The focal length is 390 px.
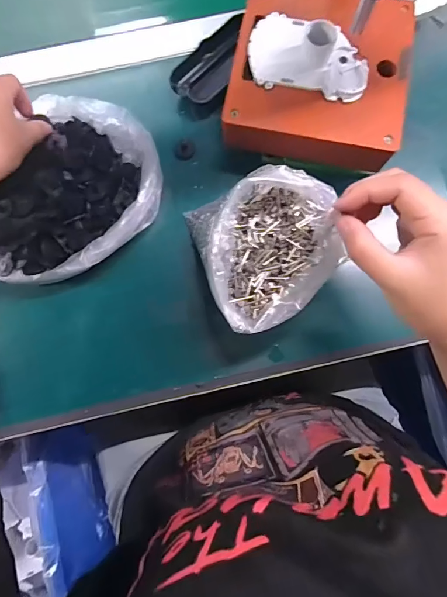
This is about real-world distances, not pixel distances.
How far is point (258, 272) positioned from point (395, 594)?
0.200 m

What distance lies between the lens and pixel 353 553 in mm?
203

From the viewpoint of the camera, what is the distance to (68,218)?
13.70 inches

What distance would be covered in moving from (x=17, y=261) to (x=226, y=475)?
9.71 inches

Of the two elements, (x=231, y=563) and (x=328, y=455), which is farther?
(x=328, y=455)

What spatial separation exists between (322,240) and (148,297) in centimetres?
18.3

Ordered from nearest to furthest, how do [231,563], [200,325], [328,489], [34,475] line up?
[231,563], [328,489], [200,325], [34,475]

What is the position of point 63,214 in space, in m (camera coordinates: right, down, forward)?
(-0.143, -0.076, 0.347)

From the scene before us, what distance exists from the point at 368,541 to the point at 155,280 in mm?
272

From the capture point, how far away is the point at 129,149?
0.374 meters

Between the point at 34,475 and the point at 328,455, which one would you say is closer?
the point at 328,455

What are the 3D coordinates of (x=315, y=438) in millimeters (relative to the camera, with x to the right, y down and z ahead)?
(70, 105, 306)

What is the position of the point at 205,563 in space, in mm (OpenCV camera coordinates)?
(-8, 127, 199)

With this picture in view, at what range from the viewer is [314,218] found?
0.295m

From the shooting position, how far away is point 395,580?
190 millimetres

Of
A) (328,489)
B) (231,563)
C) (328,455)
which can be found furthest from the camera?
(328,455)

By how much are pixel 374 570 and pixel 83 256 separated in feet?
0.963

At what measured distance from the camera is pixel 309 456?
291 millimetres

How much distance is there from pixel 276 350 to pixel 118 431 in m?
0.395

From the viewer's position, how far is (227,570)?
0.198 metres

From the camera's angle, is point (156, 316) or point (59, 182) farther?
point (156, 316)

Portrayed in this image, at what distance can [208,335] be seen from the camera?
0.381m

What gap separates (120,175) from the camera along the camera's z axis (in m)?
0.362
